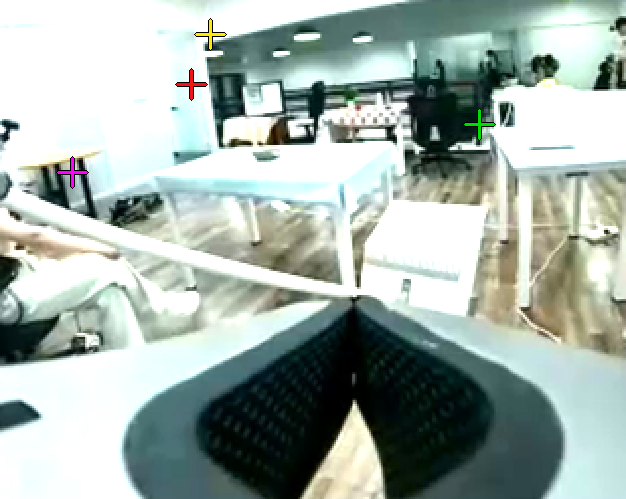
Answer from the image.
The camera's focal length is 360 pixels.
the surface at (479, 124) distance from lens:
14 feet.
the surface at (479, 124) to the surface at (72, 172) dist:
17 feet.
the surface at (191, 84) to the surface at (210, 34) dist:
3 feet.
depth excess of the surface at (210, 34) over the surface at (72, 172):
3 feet.
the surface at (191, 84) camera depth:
18 feet.
